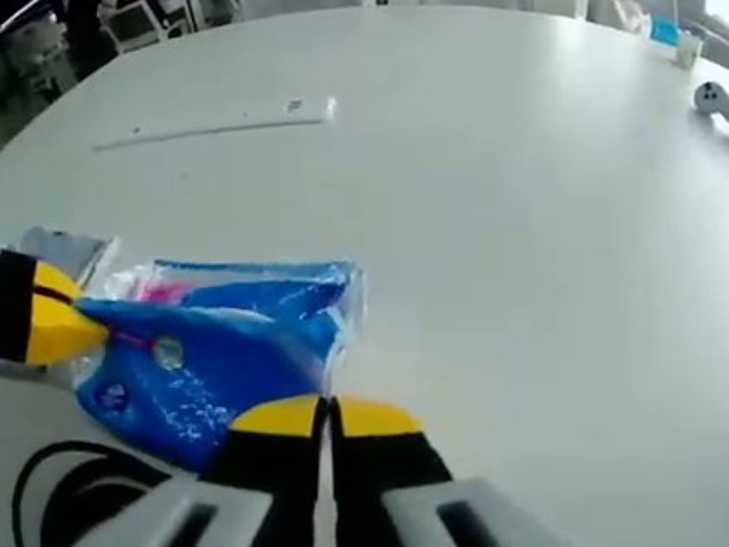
(1) Work out how far the spot at column 115, row 85 is from the camera's viewpoint. Report lengths in cm. No need to be exact.
Solution: The range from the camera to the spot at column 115, row 85 is 52 cm.
(2) what is distance between the spot at column 416, row 205 and the spot at column 473, row 324
Report lengths in cm. No need to be exact.
Solution: The estimated distance from the spot at column 473, row 324 to the spot at column 416, row 205 is 9 cm.
(3) Figure out the depth difference between the spot at column 38, row 96 and the closer spot at column 267, row 142
Report lengths in cm. No need to be exact.
Solution: How much farther the spot at column 38, row 96 is than the spot at column 267, row 142 from the camera: 229 cm.
(4) Which is nearer in depth, the blue packet at column 219, row 336 or the spot at column 473, row 324?
Solution: In the comparison between the blue packet at column 219, row 336 and the spot at column 473, row 324, the closer to the camera is the blue packet at column 219, row 336.
